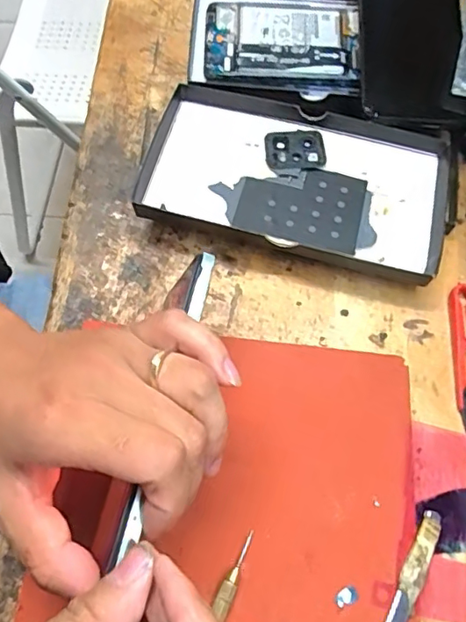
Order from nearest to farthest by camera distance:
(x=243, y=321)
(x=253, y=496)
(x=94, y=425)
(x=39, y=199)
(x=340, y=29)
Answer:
(x=94, y=425) → (x=253, y=496) → (x=243, y=321) → (x=340, y=29) → (x=39, y=199)

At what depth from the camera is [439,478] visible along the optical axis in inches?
12.44

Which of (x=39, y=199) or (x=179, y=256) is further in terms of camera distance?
(x=39, y=199)

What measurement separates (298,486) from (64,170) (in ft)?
3.401

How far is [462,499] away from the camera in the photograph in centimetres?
31.1

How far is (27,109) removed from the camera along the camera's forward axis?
2.317 ft

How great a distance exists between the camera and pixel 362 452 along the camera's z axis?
12.30 inches

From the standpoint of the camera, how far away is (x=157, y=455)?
21.4cm

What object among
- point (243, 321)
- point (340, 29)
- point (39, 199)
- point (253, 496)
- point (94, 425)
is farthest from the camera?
point (39, 199)

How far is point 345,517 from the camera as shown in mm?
300

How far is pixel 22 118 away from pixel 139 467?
67.5 centimetres

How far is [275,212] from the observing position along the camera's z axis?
364mm

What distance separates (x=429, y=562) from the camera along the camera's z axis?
296mm

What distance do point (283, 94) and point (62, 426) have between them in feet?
0.918

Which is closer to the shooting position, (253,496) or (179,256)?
(253,496)

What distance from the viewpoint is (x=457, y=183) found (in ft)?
1.313

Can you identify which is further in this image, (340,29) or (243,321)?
(340,29)

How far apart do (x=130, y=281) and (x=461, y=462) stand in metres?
0.232

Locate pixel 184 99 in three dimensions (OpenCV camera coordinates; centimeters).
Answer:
(-3.5, -15.2, 39.1)

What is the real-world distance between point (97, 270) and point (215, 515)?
0.171 metres

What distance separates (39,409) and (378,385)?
199mm

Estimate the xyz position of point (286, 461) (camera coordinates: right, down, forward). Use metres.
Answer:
(0.030, 0.085, 0.310)

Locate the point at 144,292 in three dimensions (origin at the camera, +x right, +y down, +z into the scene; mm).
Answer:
(-58, -12, 357)
